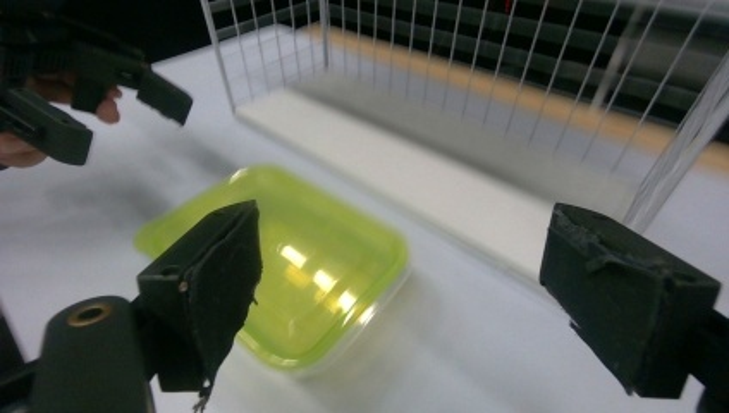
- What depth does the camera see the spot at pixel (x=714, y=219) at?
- 30.9 cm
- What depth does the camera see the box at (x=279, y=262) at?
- 28.3 cm
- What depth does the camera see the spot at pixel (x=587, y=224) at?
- 8.2 cm
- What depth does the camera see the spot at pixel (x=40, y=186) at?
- 35.0 cm
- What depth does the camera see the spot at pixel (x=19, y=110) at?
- 19.2 cm
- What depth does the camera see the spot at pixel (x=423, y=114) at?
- 41.4 cm
